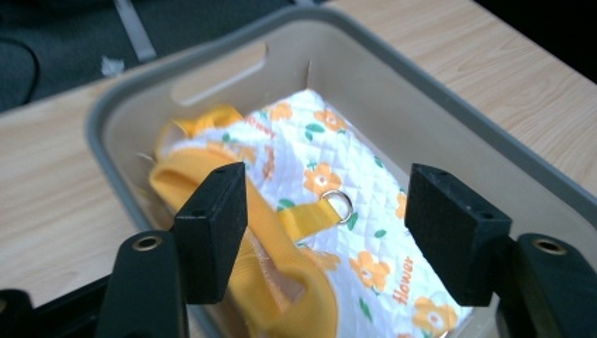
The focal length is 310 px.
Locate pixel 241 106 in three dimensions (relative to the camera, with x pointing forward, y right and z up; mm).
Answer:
(260, -49, 54)

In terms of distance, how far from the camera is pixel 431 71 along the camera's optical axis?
336 mm

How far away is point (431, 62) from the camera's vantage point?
34.2 centimetres

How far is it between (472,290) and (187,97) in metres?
0.209

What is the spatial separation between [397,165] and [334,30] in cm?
12.4

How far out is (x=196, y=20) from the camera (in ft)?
4.527

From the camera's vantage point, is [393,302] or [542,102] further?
[542,102]

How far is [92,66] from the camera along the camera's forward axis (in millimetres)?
1207

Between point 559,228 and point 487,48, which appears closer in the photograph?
point 559,228

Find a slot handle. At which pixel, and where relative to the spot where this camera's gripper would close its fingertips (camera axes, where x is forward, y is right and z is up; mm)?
(217,71), offset (116, -71, 81)

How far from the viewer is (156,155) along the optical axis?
22.4cm

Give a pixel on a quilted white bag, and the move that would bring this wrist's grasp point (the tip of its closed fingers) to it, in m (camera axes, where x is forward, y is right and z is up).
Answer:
(352, 183), offset (0.131, 0.034, -0.004)

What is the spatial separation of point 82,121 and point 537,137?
43.2 centimetres

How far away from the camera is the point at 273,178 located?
239mm

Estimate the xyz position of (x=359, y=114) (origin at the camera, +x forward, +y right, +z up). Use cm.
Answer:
(27.2, 5.4, 4.9)

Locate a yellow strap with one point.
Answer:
[272, 244]

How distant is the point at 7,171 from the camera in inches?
9.69

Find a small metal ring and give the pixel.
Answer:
(338, 203)

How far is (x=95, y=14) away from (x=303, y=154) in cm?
158.9

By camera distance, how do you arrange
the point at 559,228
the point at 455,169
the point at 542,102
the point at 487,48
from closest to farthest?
1. the point at 559,228
2. the point at 455,169
3. the point at 542,102
4. the point at 487,48

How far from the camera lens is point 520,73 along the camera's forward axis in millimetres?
342
